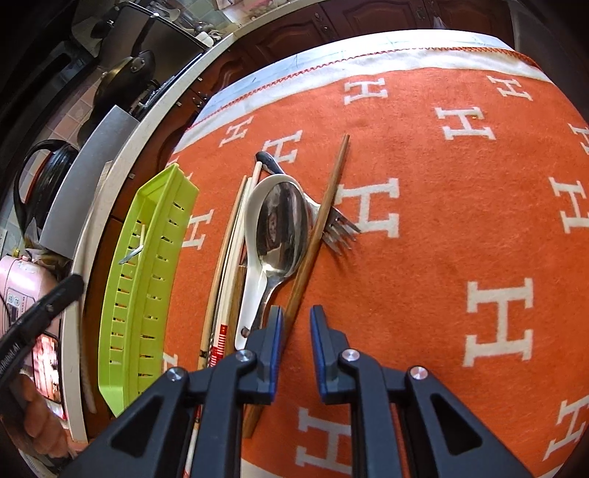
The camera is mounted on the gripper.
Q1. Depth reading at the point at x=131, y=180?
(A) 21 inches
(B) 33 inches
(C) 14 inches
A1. C

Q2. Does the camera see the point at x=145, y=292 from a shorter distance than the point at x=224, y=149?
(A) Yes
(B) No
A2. A

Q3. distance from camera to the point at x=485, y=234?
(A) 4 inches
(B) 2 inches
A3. A

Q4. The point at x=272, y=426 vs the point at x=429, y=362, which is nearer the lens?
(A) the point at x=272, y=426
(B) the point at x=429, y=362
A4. B

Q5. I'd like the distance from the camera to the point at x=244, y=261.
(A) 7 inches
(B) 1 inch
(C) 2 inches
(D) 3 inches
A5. A

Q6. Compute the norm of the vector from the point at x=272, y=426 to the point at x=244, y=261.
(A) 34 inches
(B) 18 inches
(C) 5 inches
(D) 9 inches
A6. C

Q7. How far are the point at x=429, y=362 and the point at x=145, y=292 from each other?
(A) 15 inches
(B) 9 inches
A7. B

